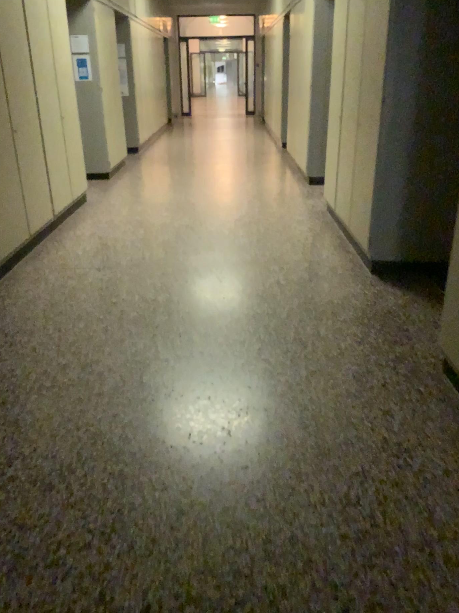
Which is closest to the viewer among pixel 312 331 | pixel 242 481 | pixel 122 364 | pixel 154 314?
pixel 242 481

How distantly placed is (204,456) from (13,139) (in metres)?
2.95

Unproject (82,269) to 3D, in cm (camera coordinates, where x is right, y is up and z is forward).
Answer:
(-109, 28, 398)

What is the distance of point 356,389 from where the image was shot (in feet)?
8.10

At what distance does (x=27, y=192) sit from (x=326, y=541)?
355 cm

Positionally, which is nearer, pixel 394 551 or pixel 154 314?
pixel 394 551

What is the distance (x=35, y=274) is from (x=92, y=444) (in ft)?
6.92

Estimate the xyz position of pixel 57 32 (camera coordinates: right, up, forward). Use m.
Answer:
(-1.60, 2.55, 4.93)

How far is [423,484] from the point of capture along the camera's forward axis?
190cm

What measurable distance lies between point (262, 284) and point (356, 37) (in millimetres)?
1946

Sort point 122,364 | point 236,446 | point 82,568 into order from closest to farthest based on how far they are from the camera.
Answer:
1. point 82,568
2. point 236,446
3. point 122,364

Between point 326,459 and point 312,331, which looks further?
point 312,331

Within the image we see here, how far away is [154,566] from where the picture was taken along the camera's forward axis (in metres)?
1.60

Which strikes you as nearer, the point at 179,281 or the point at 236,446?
the point at 236,446

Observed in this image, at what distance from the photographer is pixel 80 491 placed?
1.90 m

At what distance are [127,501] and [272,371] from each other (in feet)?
3.36

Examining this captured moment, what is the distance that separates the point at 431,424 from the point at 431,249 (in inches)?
71.9

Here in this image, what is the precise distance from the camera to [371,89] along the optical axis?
353 centimetres

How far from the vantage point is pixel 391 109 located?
3.35 metres

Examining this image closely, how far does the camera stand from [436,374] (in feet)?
8.45

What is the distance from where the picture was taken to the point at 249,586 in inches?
60.7

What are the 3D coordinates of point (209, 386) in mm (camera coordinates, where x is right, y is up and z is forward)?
(-93, -377, 2521)

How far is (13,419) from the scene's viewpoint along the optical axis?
2.31m
